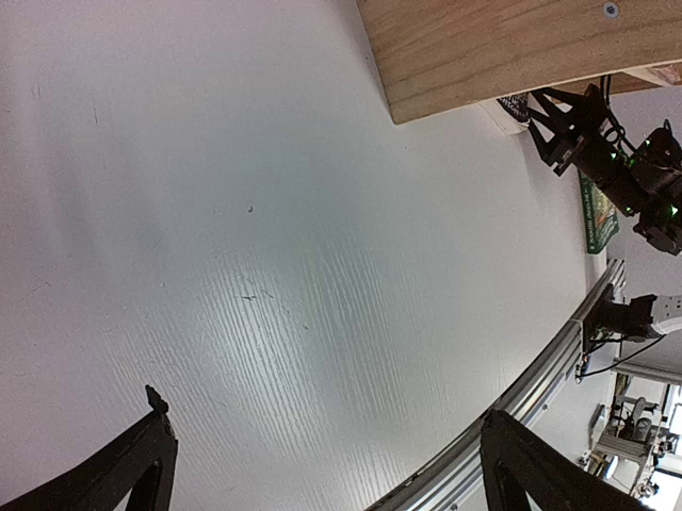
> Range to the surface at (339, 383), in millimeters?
296
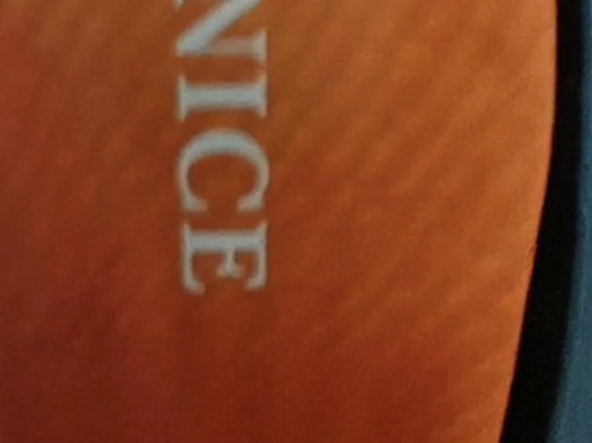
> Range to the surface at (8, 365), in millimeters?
49
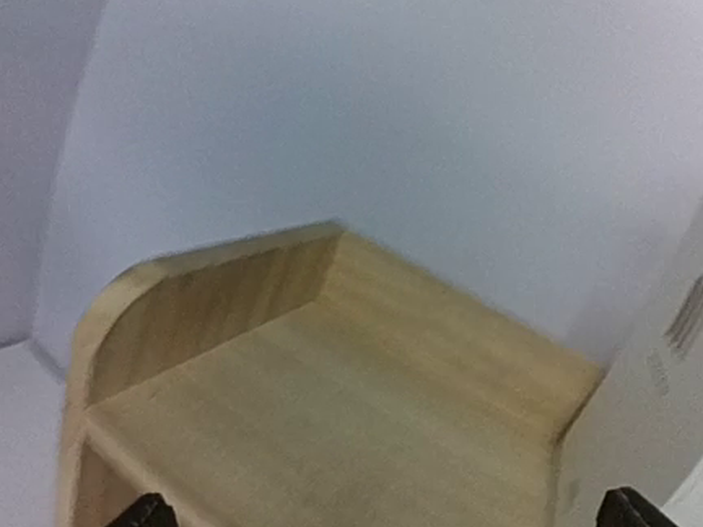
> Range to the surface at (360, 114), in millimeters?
526
